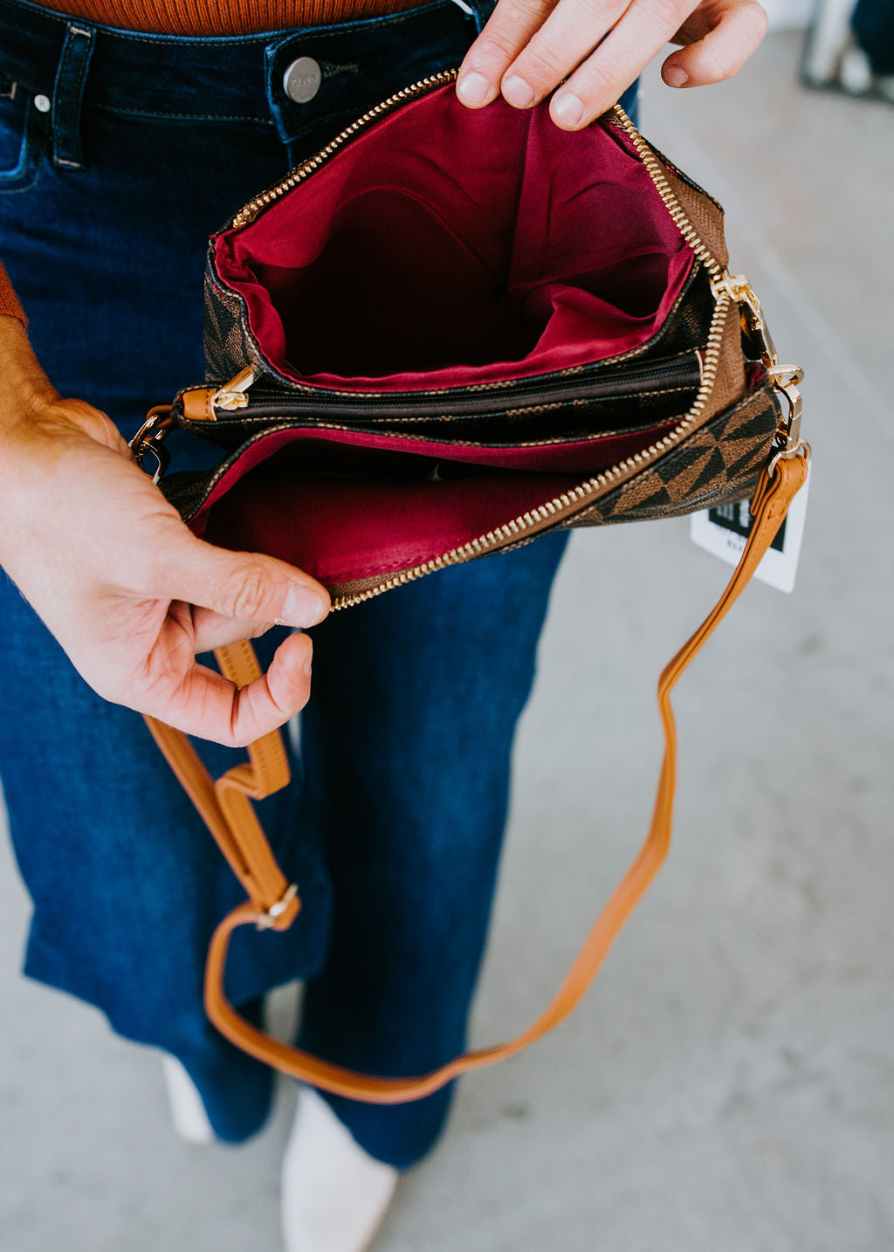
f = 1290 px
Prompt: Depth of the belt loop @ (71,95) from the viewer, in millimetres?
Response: The belt loop @ (71,95) sits about 528mm away.

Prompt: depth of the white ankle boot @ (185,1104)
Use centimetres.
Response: Estimated at 95.0cm.

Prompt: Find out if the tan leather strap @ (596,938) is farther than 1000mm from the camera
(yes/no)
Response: No

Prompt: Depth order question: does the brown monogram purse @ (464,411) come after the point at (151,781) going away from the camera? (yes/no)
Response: No

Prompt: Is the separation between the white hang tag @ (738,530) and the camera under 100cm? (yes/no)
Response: Yes

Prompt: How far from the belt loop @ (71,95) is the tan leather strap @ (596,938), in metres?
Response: approx 0.503m

